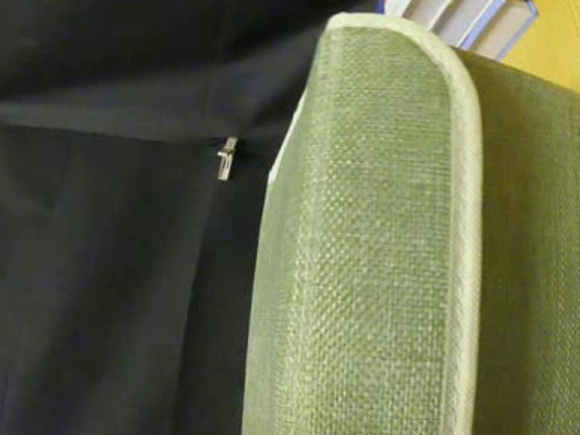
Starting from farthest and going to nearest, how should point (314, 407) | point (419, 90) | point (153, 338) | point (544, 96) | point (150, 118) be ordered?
point (150, 118) → point (153, 338) → point (544, 96) → point (419, 90) → point (314, 407)

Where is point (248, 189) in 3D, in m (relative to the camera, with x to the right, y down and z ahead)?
(-0.097, -0.078, 1.141)

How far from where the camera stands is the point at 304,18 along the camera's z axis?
2.754 ft

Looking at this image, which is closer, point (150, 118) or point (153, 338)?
point (153, 338)

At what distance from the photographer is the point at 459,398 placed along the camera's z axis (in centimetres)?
11.3

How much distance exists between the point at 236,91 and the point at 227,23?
227mm

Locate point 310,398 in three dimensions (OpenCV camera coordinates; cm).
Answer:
(0.4, 5.1, 11.5)

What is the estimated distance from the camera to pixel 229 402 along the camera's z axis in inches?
38.01

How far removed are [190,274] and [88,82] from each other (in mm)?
577

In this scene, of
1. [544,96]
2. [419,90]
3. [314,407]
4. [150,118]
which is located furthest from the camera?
[150,118]

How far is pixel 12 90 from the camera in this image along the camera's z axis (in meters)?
1.070

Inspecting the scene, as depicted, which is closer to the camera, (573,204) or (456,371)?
(456,371)

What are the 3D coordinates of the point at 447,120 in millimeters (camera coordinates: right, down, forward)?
(44, -34, 135)

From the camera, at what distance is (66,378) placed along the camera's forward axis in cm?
97.7

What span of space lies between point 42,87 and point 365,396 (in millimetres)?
1229

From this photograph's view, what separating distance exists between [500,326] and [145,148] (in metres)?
1.152

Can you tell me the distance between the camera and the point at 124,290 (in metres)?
1.056

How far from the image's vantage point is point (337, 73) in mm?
141

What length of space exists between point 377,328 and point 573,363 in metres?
0.079

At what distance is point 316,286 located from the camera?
0.404 feet

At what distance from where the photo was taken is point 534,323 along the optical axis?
0.456 ft

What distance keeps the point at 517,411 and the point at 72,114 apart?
127.0 centimetres

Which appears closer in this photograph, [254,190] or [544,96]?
[544,96]
